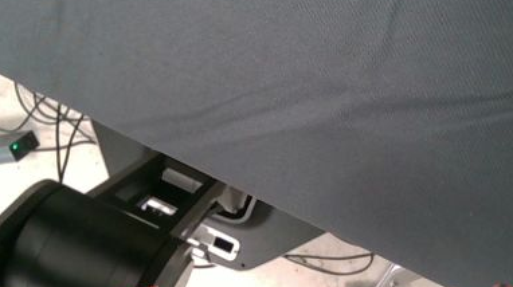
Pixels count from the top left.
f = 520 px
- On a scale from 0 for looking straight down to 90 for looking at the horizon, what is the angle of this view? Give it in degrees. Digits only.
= 33
